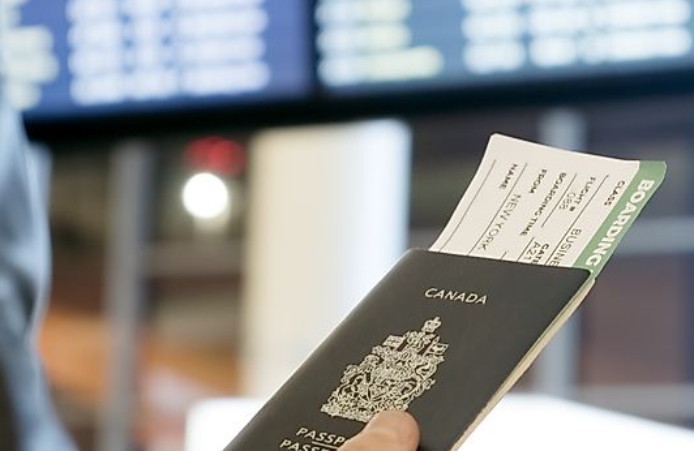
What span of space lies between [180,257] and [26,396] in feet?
22.9

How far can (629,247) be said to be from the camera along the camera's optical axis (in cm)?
663

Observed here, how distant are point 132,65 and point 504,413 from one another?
0.64 m

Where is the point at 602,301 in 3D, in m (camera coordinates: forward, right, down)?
(6.65, 1.02, 0.30)

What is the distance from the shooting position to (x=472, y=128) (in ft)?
23.8

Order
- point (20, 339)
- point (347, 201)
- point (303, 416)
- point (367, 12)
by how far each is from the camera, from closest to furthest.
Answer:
1. point (20, 339)
2. point (303, 416)
3. point (367, 12)
4. point (347, 201)

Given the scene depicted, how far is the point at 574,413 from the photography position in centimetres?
207

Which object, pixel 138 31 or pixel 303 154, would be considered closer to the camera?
pixel 138 31

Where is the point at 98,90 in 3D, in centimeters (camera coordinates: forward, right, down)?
(213, -32, -17)

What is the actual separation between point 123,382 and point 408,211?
4.98 ft

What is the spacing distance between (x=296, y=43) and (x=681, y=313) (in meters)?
4.72

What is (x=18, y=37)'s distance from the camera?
7.22ft

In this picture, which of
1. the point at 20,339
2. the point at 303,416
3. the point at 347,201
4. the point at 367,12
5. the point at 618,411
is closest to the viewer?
the point at 20,339

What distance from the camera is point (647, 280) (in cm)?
655

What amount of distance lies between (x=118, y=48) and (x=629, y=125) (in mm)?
4787

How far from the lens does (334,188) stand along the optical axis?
3.72 metres

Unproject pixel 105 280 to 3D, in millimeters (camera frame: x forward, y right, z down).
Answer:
(7586, -1105, 253)

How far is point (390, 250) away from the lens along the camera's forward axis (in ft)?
12.1

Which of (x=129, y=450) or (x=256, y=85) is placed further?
(x=129, y=450)

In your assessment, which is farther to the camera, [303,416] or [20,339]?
[303,416]

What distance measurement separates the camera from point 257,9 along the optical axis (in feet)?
6.72

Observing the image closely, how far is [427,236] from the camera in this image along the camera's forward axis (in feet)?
22.2

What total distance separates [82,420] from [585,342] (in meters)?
2.39
